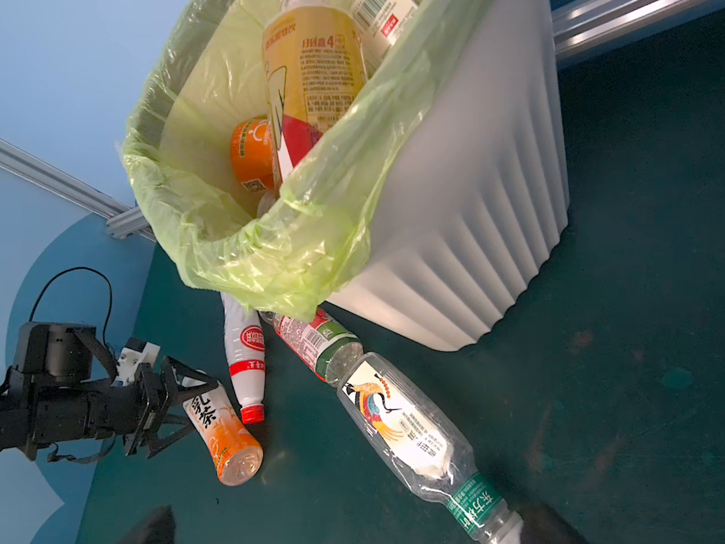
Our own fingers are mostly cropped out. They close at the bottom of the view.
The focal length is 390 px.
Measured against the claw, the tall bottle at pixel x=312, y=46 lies left.
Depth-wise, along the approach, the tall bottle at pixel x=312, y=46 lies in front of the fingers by 19.7 cm.
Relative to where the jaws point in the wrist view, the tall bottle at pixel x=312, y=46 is 10.8 cm up.
